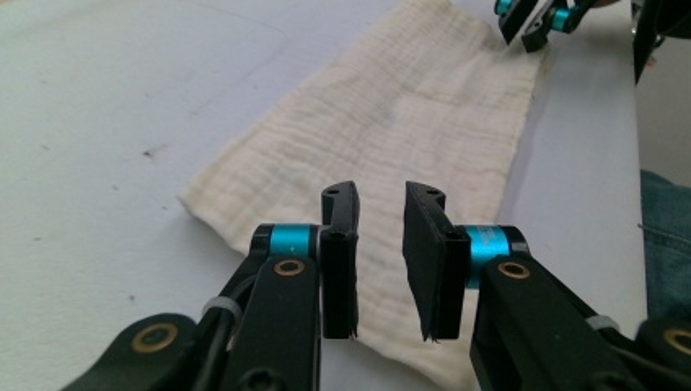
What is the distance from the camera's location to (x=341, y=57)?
0.241 metres

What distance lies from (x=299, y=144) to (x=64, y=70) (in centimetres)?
19.3

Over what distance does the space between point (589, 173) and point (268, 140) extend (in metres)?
0.193

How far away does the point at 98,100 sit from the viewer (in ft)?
0.751

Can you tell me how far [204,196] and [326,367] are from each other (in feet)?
0.293

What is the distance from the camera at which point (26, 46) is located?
0.265 m

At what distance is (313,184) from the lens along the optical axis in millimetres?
181

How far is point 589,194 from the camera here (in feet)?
0.671

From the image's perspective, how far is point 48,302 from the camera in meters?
0.144

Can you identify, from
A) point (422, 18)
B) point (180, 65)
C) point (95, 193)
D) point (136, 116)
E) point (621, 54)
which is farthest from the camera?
point (621, 54)

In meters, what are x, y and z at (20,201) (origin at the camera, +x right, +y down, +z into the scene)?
(-0.162, 0.003, 0.175)

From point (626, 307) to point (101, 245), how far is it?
0.798 feet

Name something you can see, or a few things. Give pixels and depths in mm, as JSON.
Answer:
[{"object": "cloth", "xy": [391, 123], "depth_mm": 230}]

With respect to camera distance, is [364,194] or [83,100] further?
[83,100]

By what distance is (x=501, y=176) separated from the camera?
0.208m

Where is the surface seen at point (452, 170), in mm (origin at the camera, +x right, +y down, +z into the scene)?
(63, -15, 209)

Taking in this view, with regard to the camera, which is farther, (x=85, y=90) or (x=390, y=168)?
(x=85, y=90)

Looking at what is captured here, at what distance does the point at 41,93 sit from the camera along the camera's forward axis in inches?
9.03
